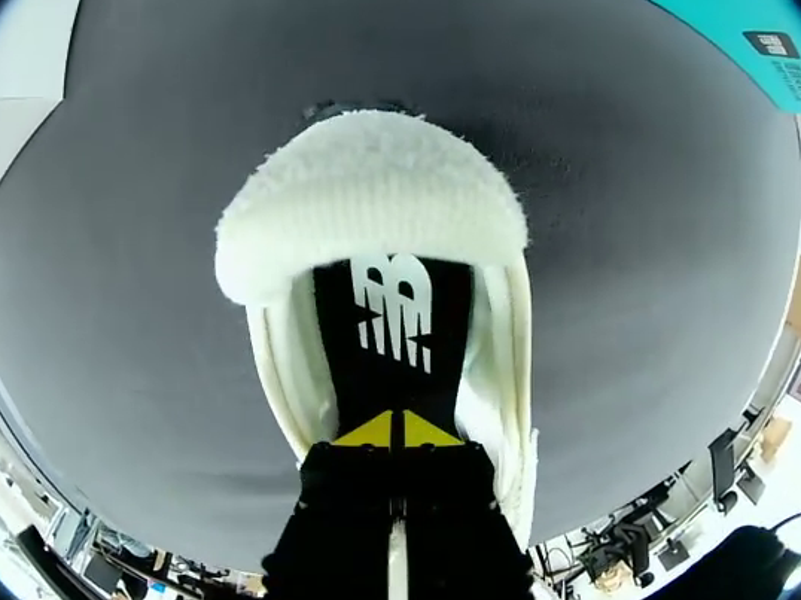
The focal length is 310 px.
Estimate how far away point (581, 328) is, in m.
0.180
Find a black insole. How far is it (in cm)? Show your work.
Pixel: (392, 311)
Edge pixels: (324, 345), (465, 343)
Apparent span = √((465 − 324)² + (345 − 343)²) = 141 px
True span ≈ 5.8 cm
Distance = focal length × true span / apparent span = 310 × 5.8 / 141 = 12.8 cm
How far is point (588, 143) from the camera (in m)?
0.133
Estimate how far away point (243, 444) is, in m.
0.197
